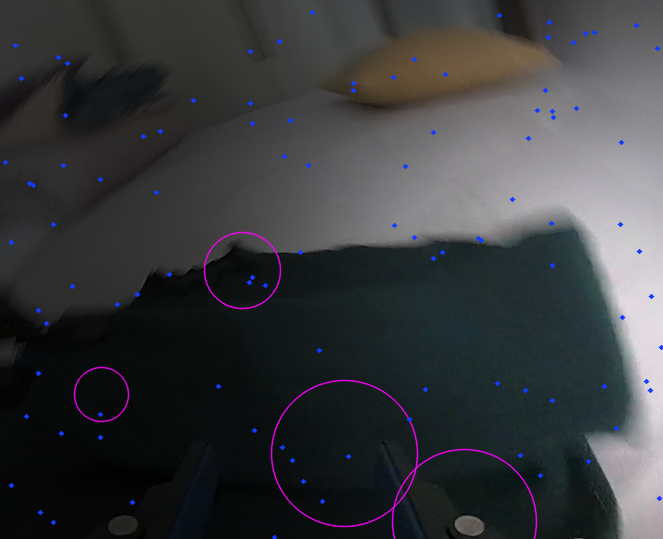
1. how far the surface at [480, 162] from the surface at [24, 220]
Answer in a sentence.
My estimate is 125.7 centimetres.
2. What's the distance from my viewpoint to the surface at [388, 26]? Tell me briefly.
Roughly 232.8 centimetres from the viewpoint.
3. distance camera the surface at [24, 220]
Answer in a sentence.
That's 97.2 centimetres.
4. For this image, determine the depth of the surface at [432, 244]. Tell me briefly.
27.2 centimetres, roughly.
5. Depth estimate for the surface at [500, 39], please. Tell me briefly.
60.6 centimetres from the camera.
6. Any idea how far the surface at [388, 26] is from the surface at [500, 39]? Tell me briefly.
Around 212.4 centimetres.
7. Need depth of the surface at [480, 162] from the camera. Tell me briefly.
Roughly 37.7 centimetres.
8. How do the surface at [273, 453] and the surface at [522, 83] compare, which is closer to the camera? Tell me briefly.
The surface at [273, 453], by the look of it.
